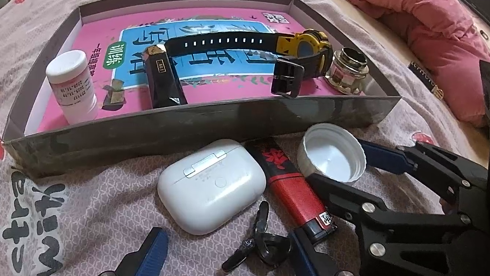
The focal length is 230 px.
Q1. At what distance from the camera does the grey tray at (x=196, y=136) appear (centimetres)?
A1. 13.0 cm, roughly.

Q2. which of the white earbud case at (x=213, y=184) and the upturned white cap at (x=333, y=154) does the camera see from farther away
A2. The upturned white cap, I'd say.

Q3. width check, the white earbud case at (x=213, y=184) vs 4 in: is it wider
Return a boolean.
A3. False

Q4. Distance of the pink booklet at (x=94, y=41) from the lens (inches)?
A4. It's 7.2 in away.

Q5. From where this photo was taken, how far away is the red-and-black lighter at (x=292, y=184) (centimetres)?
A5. Roughly 13.3 cm from the viewpoint.

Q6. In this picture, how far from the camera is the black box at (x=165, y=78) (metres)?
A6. It's 0.128 m away.

